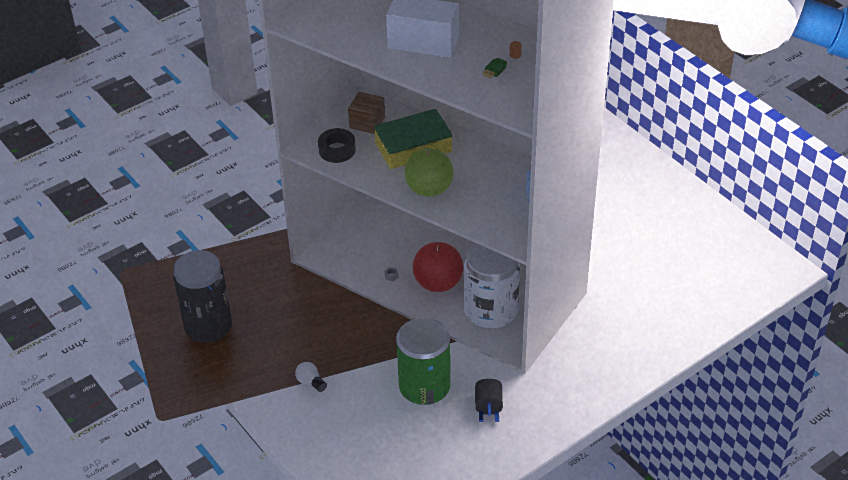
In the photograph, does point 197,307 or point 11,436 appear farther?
point 11,436

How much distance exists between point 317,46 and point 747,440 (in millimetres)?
1188

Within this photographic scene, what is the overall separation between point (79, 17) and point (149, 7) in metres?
0.200

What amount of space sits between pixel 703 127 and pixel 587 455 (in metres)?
0.950

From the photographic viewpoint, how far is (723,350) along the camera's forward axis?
2.095 m

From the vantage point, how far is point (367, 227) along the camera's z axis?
2.257 m

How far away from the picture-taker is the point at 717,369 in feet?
8.354

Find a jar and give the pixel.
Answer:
(490, 287)

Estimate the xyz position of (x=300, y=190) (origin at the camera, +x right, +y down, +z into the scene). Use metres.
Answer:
(-0.186, -0.074, 2.139)

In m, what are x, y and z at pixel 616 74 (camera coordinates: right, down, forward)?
(0.323, -0.278, 2.389)

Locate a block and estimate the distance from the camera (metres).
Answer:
[423,26], 1.812 metres

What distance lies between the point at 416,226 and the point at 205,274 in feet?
1.275

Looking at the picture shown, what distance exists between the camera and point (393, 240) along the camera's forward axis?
223.6cm

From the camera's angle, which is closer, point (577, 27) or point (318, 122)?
point (577, 27)

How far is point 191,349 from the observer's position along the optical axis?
2094 mm

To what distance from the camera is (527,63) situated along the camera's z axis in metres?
1.825

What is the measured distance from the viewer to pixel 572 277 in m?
2.066

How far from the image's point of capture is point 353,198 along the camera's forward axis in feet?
7.543

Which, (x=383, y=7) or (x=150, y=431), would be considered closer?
(x=383, y=7)
